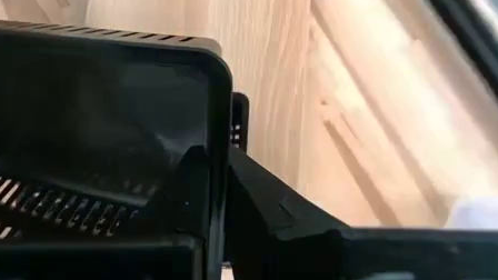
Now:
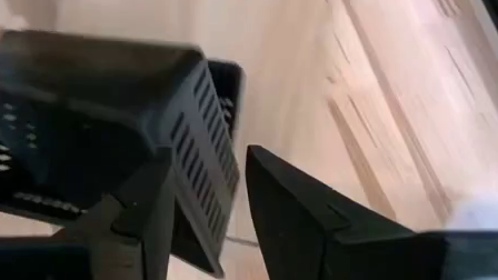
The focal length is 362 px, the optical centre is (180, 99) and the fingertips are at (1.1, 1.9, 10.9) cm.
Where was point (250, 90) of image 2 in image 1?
[256, 114]
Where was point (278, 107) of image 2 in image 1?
[282, 128]
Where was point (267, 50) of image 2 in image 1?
[267, 80]
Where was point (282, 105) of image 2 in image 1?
[285, 126]
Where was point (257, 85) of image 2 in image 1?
[261, 109]
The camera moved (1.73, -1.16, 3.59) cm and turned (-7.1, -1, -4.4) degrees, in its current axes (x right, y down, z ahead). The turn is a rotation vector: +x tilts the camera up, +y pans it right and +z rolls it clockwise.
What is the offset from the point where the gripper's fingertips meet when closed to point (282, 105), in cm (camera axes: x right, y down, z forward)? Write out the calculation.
Same point in image 1: (285, 126)
Lens distortion: small, but the parallax is too slight for a reliable depth
Depth ≈ 26.2 cm
Right of the camera = (x − centre x) × depth / focal length = (282 − 180) × 26.2 / 362 = 7.4 cm
Down from the camera = (y − centre y) × depth / focal length = (105 − 99) × 26.2 / 362 = 0.4 cm
From the fingertips = (right, down, depth) − fingertips = (7.4, 0.4, 26.2) − (1.1, 1.9, 10.9) = (6.3, -1.5, 15.3) cm
Is that point where the fingertips would close? no
